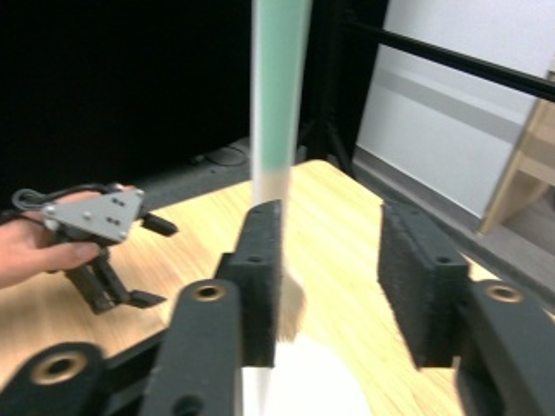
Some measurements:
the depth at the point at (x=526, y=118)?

Close to 123.8 centimeters.

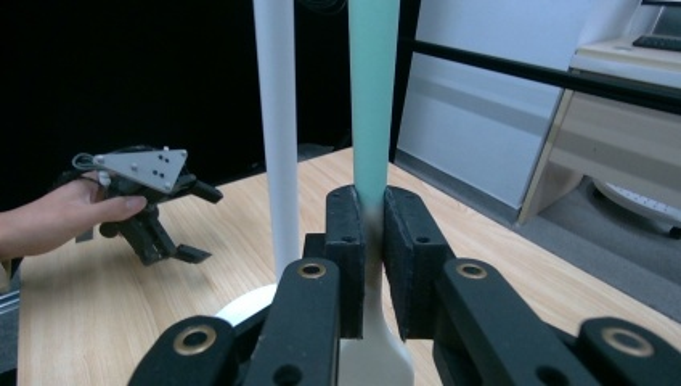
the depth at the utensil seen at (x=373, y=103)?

Close to 8.6 centimeters.

